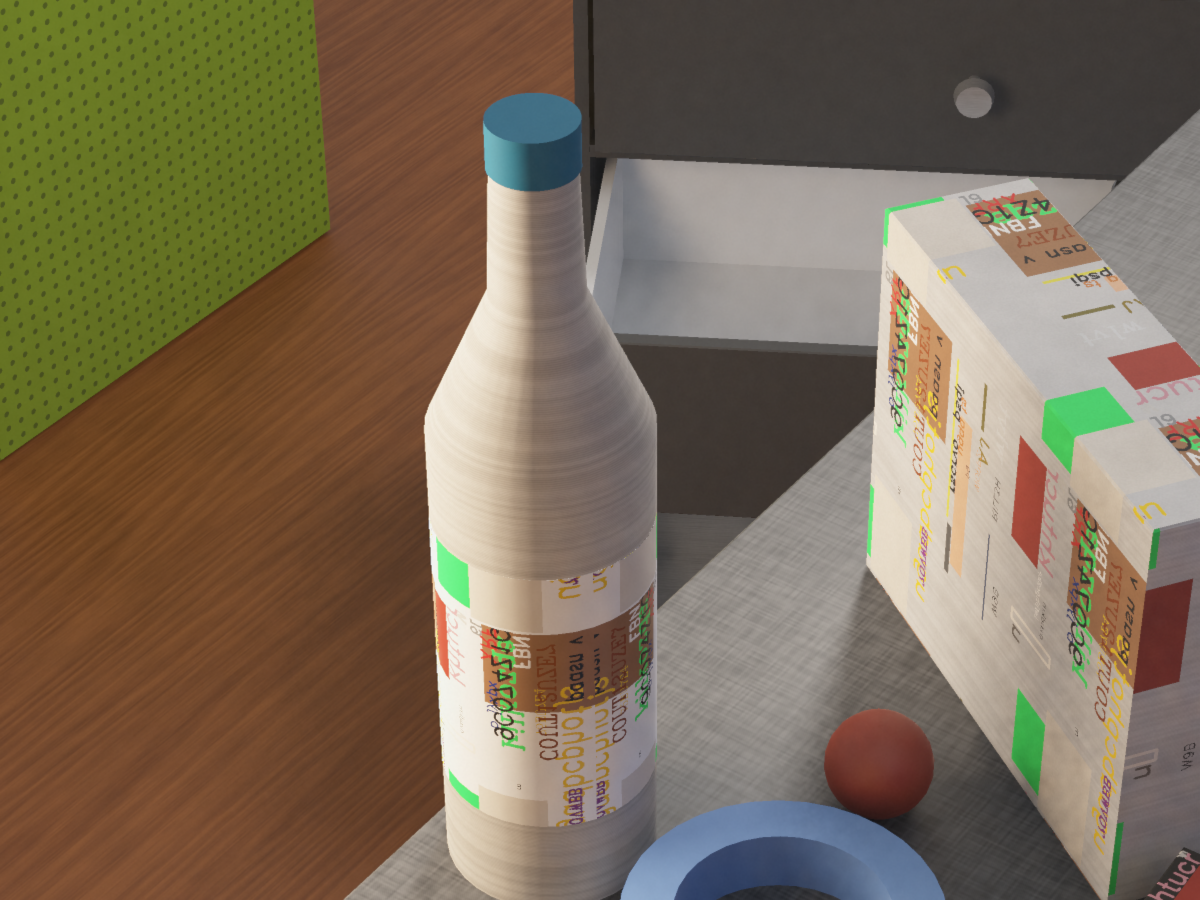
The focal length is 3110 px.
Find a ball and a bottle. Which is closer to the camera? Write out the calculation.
Ball: at (879, 764), depth ≈ 110.6 cm
Bottle: at (543, 546), depth ≈ 99.8 cm
Compare the depths: 99.8 < 110.6
Answer: bottle
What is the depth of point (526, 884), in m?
1.091
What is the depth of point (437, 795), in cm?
234.4
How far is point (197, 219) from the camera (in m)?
2.787
